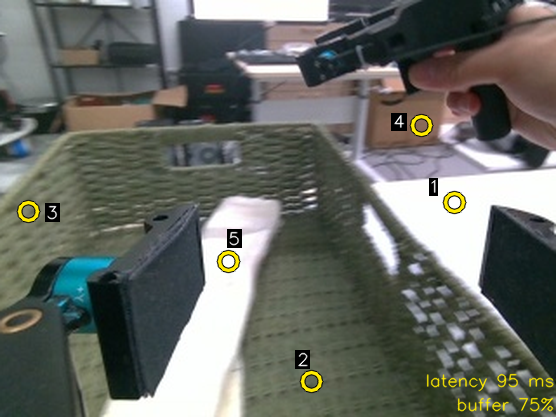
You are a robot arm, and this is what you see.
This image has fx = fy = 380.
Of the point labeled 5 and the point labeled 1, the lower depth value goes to the point labeled 5.
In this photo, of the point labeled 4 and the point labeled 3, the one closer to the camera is the point labeled 3.
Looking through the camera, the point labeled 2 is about 267 mm away.
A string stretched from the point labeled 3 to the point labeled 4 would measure 2593 mm.
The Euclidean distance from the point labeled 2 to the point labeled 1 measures 354 mm.
